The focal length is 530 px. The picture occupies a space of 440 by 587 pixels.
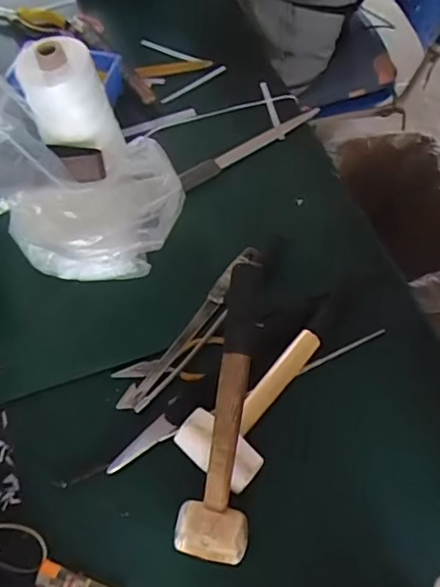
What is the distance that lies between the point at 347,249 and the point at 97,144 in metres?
0.315

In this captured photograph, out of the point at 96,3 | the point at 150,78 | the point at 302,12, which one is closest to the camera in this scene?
the point at 150,78

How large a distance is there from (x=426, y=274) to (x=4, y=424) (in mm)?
738

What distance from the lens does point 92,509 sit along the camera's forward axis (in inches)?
19.75

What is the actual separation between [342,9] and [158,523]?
982mm

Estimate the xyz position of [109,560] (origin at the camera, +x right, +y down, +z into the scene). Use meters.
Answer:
(-0.101, 0.244, 0.482)

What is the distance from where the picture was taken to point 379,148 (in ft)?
3.561

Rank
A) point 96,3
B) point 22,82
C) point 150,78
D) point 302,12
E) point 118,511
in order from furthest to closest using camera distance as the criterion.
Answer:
point 302,12 → point 96,3 → point 150,78 → point 22,82 → point 118,511

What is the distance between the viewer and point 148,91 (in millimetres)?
708

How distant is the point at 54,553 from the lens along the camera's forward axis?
482 millimetres

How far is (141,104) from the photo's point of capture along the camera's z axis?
74.0cm

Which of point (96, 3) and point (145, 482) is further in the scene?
point (96, 3)

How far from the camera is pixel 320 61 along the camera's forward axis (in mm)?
1107

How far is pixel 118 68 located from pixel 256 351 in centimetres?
44.2

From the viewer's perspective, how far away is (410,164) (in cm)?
109.1

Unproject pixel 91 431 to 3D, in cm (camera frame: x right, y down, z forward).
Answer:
(-13.0, 13.9, 53.2)

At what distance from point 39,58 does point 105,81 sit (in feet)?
0.600

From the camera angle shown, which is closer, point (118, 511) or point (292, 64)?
point (118, 511)

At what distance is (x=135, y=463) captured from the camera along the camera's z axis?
0.515 m

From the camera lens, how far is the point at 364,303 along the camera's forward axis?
0.572 metres

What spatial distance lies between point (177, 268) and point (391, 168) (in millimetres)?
581

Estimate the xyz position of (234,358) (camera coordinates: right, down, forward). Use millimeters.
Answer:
(13, 56, 456)

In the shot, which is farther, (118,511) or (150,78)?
(150,78)
